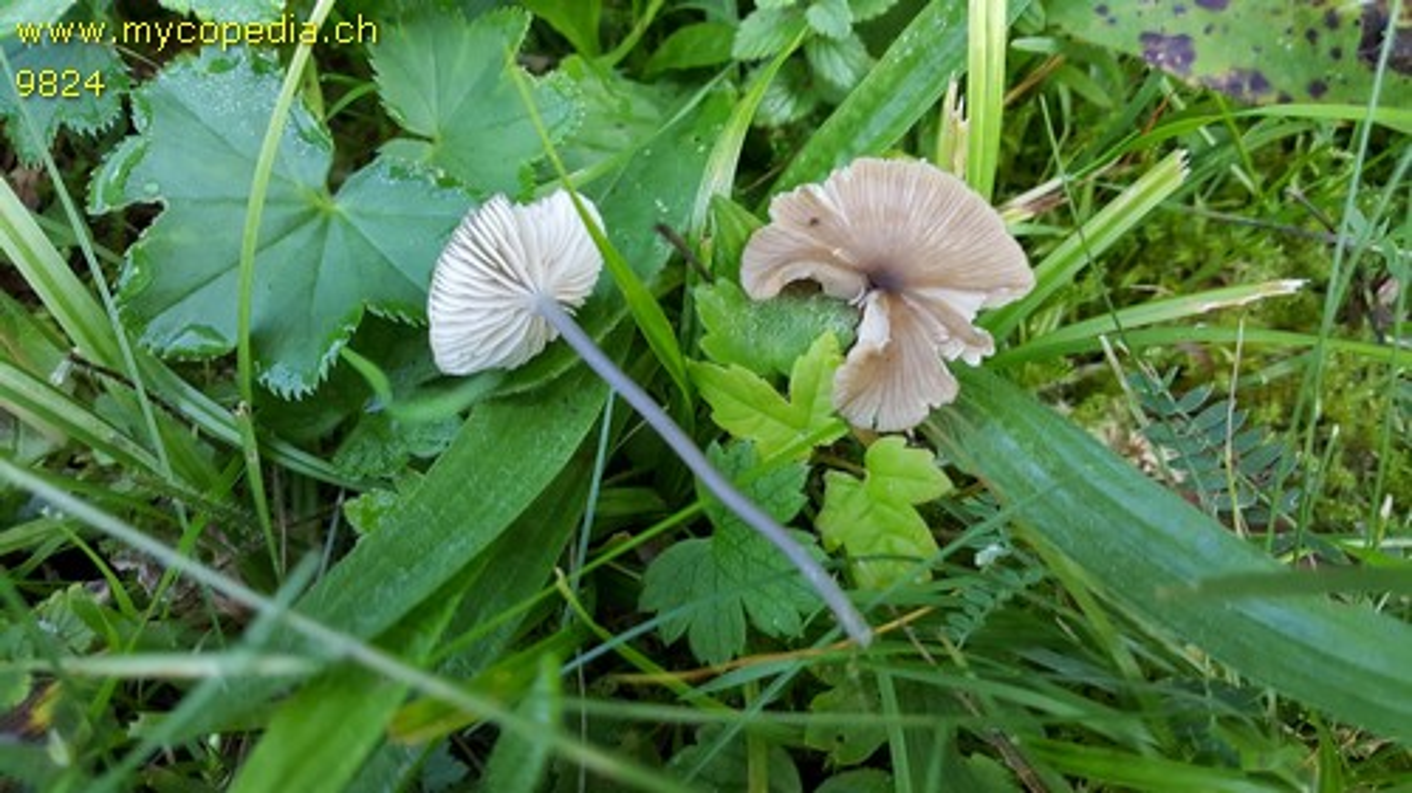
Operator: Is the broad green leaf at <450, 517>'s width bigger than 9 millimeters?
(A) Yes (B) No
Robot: A
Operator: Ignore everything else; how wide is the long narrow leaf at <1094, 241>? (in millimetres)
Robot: 5 millimeters
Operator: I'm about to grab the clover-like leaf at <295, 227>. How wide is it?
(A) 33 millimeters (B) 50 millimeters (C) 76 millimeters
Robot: B
